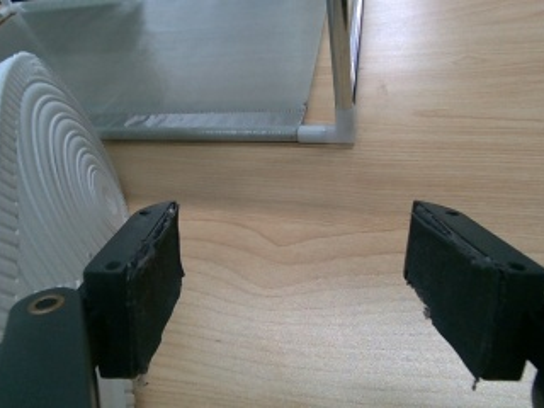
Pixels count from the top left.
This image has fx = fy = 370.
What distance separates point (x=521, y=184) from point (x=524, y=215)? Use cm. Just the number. 2.0
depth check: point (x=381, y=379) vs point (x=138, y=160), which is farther point (x=138, y=160)
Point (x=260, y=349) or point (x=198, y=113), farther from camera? point (x=198, y=113)
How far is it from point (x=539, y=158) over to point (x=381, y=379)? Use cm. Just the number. 15.0
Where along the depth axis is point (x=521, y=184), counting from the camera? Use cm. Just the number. 19.7
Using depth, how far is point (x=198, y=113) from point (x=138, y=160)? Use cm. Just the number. 5.7
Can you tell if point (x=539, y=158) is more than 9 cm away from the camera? Yes.
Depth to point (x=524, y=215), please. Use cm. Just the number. 18.6
